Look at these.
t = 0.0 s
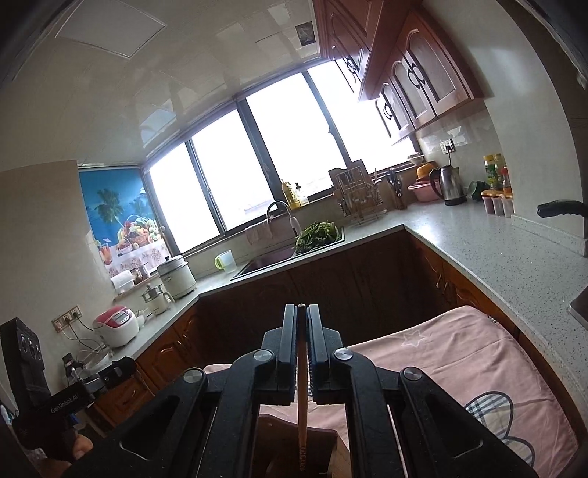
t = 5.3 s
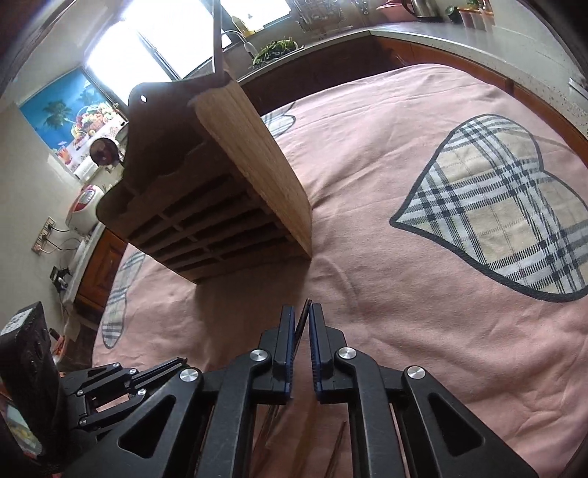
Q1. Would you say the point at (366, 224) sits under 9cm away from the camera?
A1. No.

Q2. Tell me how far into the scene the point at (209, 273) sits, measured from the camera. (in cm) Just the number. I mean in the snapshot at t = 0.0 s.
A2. 209

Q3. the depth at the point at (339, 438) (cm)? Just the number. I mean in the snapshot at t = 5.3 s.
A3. 9

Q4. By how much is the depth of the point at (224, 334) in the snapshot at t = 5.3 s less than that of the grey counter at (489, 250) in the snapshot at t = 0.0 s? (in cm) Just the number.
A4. 33

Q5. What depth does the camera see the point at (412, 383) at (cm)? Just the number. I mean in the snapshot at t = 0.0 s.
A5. 6

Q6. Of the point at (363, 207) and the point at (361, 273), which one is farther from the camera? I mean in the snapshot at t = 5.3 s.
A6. point at (363, 207)

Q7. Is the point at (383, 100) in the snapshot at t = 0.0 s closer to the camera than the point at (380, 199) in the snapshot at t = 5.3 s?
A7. No.

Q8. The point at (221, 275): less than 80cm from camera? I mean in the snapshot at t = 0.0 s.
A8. No.

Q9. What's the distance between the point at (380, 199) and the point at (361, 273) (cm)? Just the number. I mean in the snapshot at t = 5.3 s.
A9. 7

